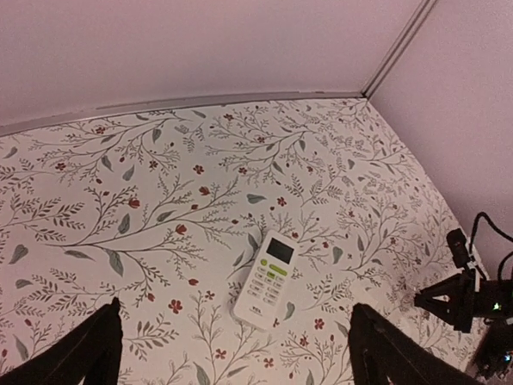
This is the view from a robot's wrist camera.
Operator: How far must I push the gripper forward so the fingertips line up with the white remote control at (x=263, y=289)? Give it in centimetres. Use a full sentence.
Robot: Measured along the approach axis, the fingertips are short of the white remote control at (x=263, y=289) by 19.4 centimetres.
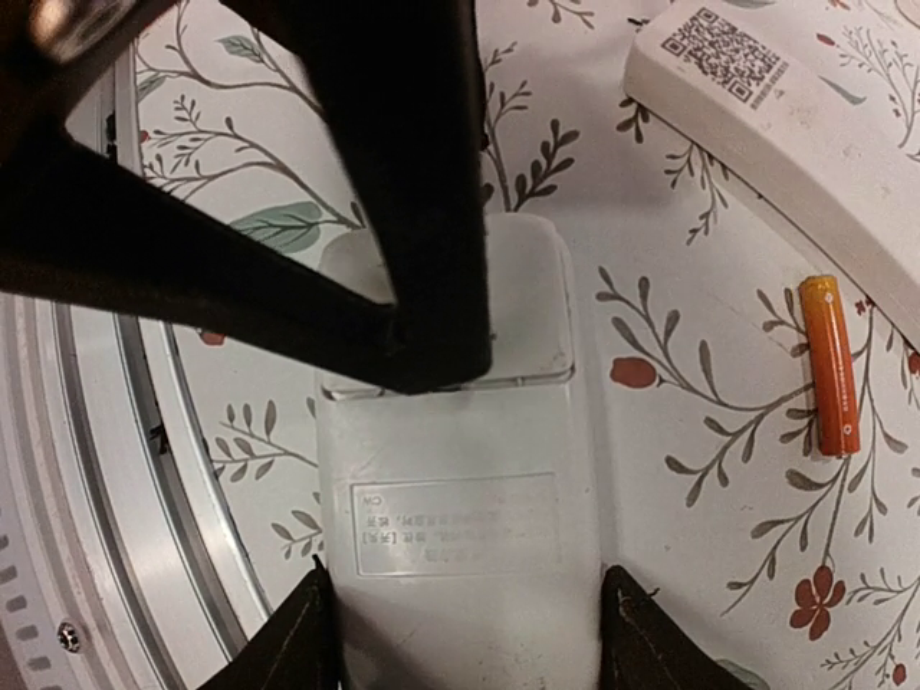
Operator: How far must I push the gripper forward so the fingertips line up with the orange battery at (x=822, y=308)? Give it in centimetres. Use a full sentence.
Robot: Measured along the approach axis, the fingertips are short of the orange battery at (x=822, y=308) by 2.8 centimetres.
